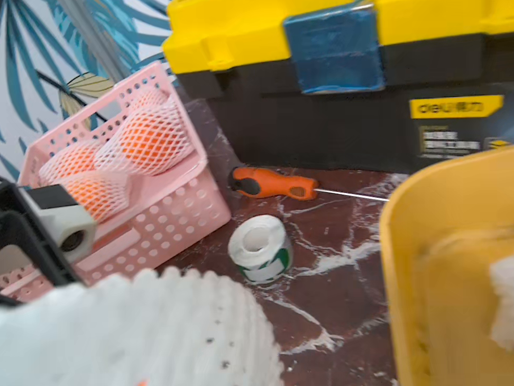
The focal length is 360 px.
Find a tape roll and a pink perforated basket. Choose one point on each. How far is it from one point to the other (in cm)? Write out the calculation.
Tape roll: pixel (259, 241), depth ≈ 32.5 cm
Pink perforated basket: pixel (177, 208), depth ≈ 34.9 cm
Gap across the image ≈ 8.3 cm
Depth gap = 34.9 - 32.5 = 2.4 cm
Straight-line distance = sqrt(gap across the image^2 + depth gap^2) = sqrt(8.3^2 + 2.4^2) = 8.6 cm
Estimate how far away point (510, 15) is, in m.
0.18
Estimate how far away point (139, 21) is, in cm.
66.5
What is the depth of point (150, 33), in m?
0.67
